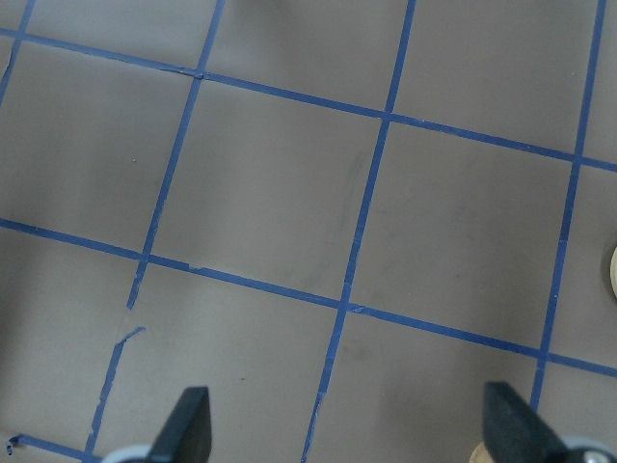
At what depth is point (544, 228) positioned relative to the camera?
532mm

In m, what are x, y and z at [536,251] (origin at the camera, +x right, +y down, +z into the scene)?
(0.267, 0.023, 0.529)

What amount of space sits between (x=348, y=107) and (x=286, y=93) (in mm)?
79

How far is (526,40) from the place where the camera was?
0.56 meters

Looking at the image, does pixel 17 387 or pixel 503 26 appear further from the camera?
pixel 503 26

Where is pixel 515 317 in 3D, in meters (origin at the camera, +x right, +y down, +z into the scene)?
(0.238, 0.100, 0.521)

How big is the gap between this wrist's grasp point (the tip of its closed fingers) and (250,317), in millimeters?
379

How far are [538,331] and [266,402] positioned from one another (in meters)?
0.33

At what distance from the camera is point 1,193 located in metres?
0.55

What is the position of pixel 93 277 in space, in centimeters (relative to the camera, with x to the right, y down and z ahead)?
(-25.9, 5.5, 53.7)

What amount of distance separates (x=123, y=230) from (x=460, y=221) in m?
0.41

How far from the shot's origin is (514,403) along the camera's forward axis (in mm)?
128

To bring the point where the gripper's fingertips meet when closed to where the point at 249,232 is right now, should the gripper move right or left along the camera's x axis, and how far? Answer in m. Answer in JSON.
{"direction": "left", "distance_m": 0.085}

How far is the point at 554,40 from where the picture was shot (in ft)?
1.83

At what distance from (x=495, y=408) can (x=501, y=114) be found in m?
0.49

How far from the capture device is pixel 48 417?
1.704 ft

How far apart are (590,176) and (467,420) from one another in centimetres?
32.4

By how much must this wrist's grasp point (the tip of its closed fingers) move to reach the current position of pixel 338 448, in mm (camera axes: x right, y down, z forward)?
(20, 188, 348)

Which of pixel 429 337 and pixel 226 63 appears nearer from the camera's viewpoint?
pixel 429 337

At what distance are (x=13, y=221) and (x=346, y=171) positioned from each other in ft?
1.35

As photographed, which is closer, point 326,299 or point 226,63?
point 326,299

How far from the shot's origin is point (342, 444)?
50.9 centimetres

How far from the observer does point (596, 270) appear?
0.53 meters

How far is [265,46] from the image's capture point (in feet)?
1.85

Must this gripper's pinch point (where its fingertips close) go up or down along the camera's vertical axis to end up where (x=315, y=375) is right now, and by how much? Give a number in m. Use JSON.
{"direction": "down", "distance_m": 0.109}
